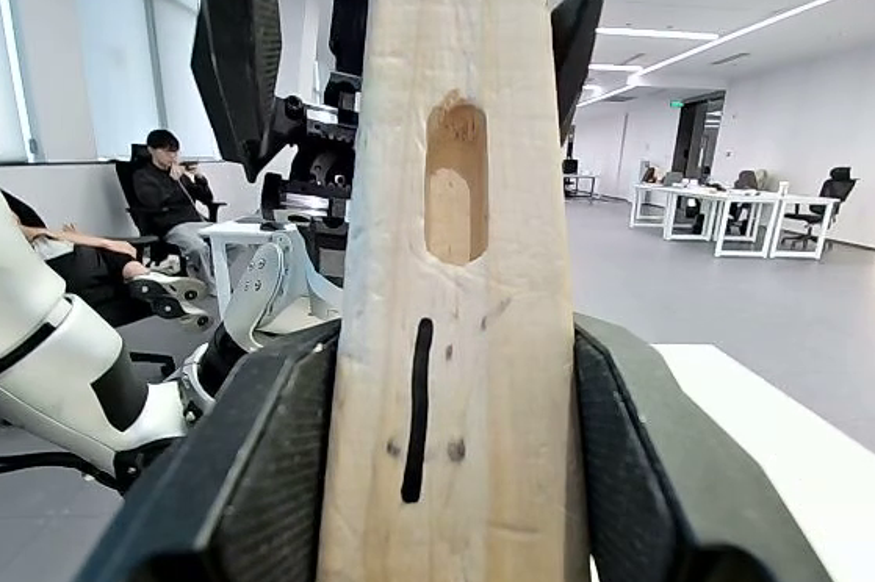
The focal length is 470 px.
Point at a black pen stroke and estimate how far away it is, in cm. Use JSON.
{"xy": [414, 412], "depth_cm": 7.5}
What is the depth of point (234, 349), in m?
0.283
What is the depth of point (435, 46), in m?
0.094
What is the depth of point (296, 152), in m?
0.167
